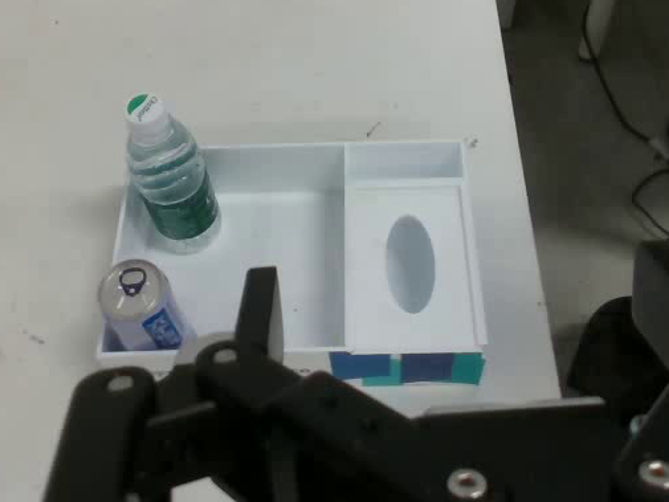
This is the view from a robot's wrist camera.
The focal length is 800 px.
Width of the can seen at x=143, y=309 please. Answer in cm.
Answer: 5.1 cm
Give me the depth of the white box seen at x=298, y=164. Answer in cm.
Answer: 72.6 cm
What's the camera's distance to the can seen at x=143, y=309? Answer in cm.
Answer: 57.0 cm
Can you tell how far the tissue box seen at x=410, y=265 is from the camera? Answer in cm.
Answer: 64.4 cm
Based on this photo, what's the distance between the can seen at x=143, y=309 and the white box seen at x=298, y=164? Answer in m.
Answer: 0.216 m
